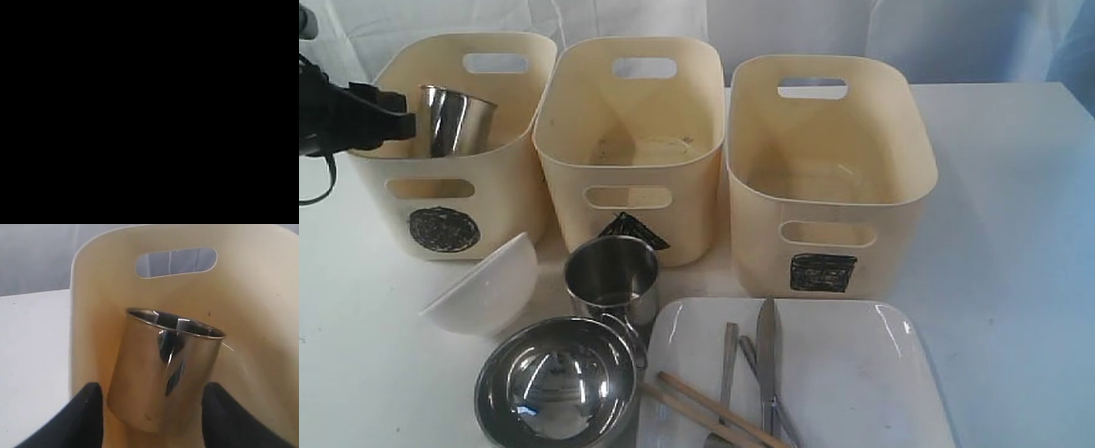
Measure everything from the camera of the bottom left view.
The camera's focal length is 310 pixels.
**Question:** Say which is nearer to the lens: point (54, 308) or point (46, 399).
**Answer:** Depth-wise, of point (54, 308) and point (46, 399), the nearer is point (46, 399).

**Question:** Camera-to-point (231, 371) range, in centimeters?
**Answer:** Point (231, 371) appears at a camera distance of 32.5 cm.

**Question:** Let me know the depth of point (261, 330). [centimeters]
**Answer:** The depth at point (261, 330) is 30.0 cm.

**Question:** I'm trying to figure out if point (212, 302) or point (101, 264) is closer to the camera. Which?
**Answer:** Comparing how far point (212, 302) and point (101, 264) are from the camera, the nearer is point (101, 264).

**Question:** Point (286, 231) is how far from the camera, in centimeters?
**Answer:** Point (286, 231) has a depth from the camera of 24.6 cm.

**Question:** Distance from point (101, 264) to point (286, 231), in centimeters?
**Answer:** As the crow flies, point (286, 231) to point (101, 264) is 15.3 cm.

